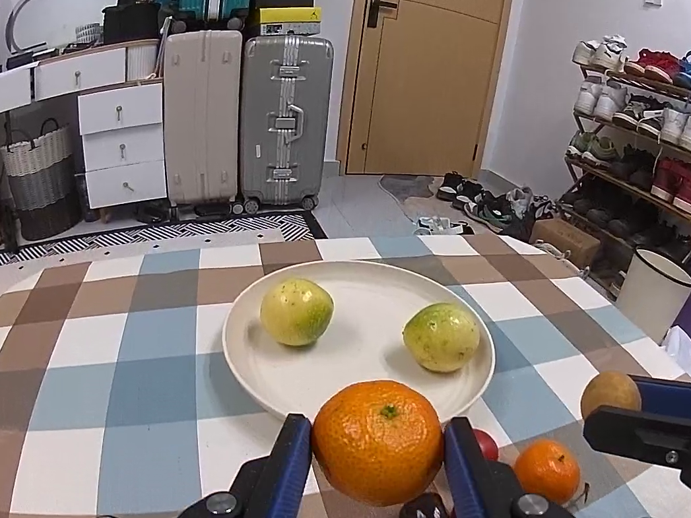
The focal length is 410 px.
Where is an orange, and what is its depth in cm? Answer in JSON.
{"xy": [377, 441], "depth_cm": 11.0}
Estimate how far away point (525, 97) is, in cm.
195.9
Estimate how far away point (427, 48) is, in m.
1.83
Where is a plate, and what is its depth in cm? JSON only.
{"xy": [268, 381], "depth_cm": 26.9}
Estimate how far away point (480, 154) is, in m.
2.37
